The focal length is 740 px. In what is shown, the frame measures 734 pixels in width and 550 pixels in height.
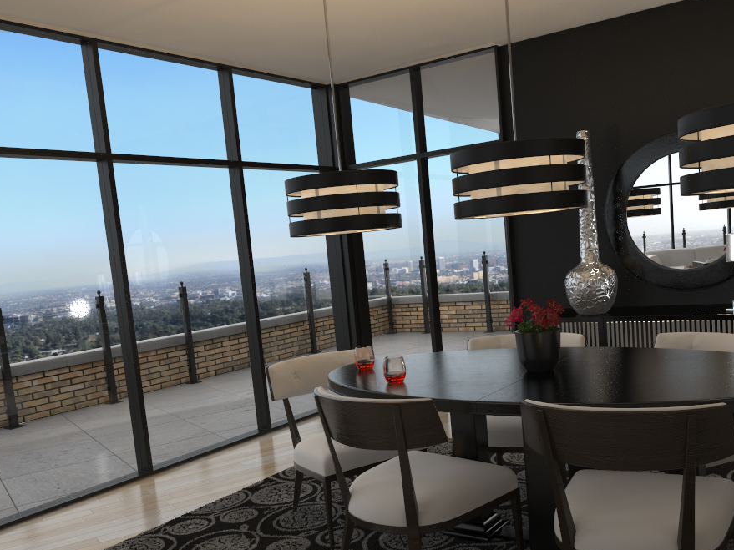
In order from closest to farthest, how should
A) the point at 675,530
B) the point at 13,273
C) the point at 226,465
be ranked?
1. the point at 675,530
2. the point at 13,273
3. the point at 226,465

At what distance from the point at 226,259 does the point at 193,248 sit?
12.3 inches

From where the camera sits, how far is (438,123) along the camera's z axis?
594 centimetres

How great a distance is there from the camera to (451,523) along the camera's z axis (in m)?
2.61

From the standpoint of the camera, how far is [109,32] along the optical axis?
15.0 feet

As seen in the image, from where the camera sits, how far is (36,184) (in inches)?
170

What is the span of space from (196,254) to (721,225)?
3.53m

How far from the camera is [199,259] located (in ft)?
17.2

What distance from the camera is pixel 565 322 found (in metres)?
4.83

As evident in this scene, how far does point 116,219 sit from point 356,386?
7.72 ft

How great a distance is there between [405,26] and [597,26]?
4.45 feet

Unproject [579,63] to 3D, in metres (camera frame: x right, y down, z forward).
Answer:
(1.49, -1.48, 5.26)

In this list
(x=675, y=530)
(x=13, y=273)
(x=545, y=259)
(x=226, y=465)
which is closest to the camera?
(x=675, y=530)

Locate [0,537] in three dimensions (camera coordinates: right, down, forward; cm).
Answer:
(-192, 138, 382)

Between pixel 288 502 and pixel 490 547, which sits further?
pixel 288 502

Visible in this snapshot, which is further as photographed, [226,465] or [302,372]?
[226,465]

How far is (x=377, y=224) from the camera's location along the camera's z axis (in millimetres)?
3334

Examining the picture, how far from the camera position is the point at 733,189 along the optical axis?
2.56 meters

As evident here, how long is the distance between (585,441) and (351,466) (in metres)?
1.40

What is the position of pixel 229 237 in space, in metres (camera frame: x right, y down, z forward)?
(-1.01, -0.27, 5.48)

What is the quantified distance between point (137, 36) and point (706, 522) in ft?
13.6

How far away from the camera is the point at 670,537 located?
2143 millimetres

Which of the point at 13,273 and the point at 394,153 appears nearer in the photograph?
the point at 13,273
